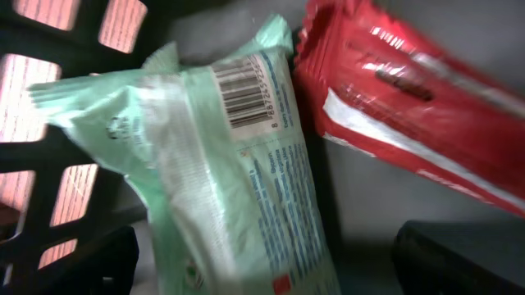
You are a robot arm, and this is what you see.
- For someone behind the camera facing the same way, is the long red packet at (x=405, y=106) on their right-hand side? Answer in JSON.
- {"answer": "yes"}
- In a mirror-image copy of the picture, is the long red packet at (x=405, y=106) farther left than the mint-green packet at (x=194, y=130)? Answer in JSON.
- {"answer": "yes"}
